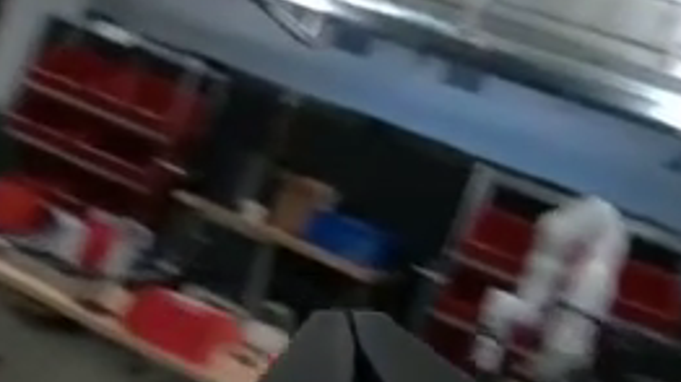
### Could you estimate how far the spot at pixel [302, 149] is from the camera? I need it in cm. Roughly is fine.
Somewhere near 449cm.

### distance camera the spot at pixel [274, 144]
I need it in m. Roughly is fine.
About 4.50m from the camera.

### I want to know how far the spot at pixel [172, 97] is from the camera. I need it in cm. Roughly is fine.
Around 458cm.

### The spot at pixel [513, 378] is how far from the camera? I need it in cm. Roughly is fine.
The depth is 239cm.

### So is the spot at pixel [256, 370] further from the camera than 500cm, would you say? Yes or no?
No

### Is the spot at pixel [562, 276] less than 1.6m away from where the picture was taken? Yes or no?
No

